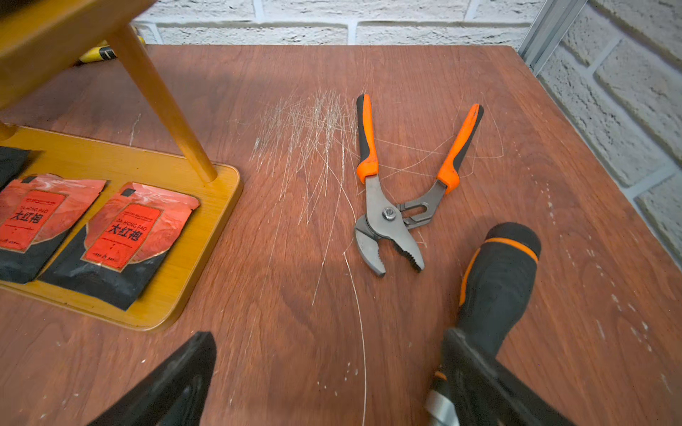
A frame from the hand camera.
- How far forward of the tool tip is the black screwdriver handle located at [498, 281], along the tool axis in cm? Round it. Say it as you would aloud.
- Five centimetres.
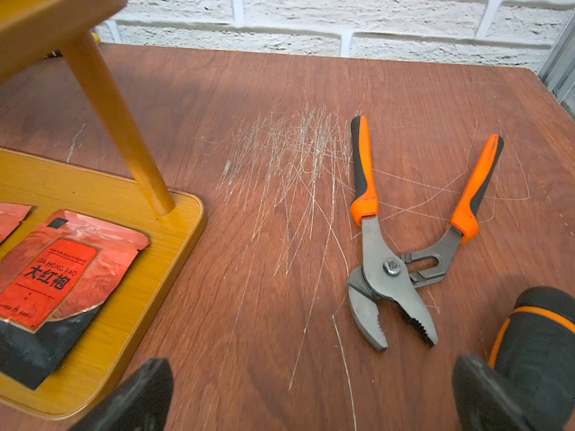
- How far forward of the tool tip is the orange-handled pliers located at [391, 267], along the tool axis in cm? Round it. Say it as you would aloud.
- Nine centimetres.
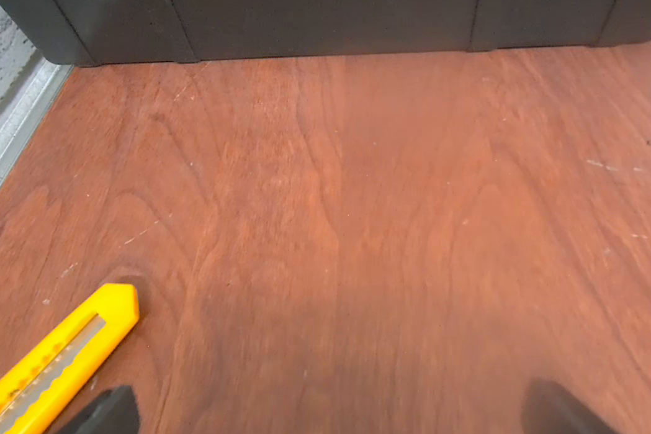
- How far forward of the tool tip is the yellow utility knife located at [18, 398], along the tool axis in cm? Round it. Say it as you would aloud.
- Five centimetres.
